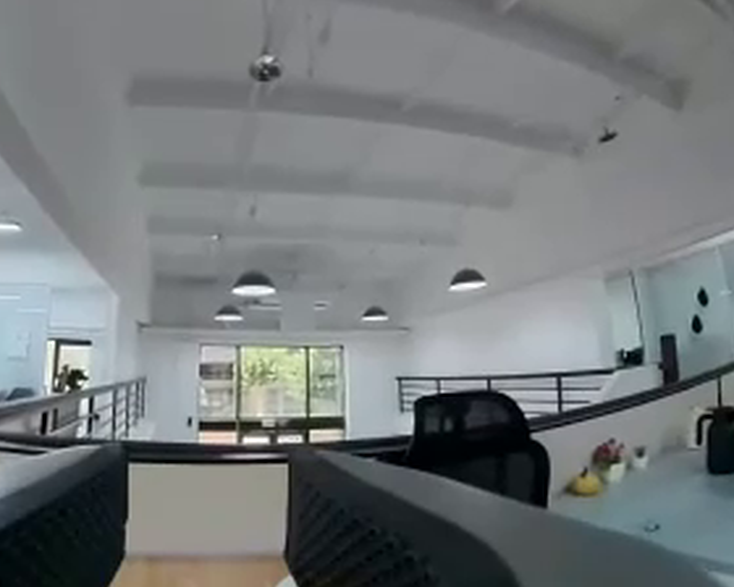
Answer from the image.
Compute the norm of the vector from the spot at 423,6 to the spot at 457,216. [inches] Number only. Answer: 174.3
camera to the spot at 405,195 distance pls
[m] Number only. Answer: 5.703
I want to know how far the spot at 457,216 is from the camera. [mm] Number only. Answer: 6809
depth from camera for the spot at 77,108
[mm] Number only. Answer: 1741
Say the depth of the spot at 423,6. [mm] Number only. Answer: 2553
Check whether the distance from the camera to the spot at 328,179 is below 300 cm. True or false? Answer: false
